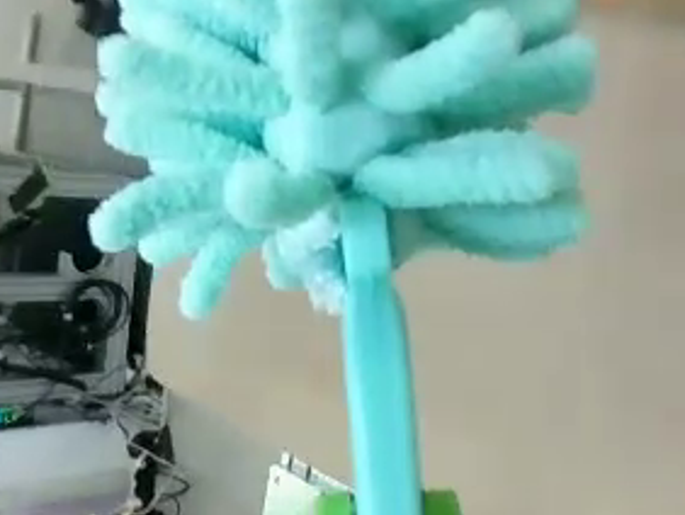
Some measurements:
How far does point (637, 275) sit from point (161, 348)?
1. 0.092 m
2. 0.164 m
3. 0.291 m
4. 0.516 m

4. 0.516 m

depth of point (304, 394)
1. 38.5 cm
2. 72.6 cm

2. 72.6 cm

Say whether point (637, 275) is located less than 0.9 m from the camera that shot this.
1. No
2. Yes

2. Yes

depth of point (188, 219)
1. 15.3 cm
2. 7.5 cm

1. 15.3 cm

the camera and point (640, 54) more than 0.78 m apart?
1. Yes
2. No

2. No

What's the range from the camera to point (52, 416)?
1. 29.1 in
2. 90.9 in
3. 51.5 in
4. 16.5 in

2. 90.9 in

